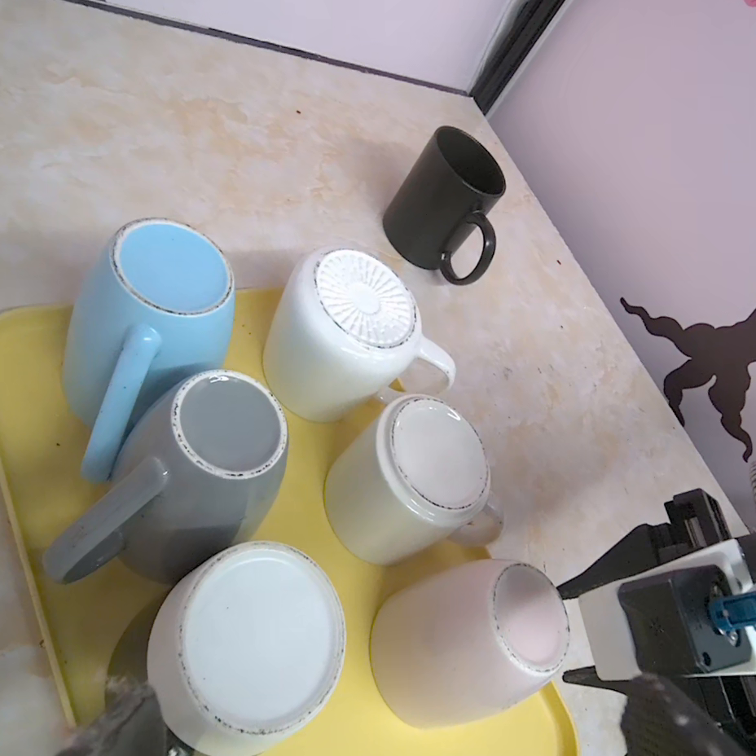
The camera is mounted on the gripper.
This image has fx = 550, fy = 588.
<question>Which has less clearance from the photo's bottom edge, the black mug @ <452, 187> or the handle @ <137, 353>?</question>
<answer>the handle</answer>
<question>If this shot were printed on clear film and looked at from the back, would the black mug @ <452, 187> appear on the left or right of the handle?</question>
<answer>left</answer>
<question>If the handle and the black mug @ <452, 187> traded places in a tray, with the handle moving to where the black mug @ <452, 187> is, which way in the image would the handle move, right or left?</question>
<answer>right</answer>
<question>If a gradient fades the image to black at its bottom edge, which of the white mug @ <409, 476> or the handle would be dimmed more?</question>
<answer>the white mug</answer>
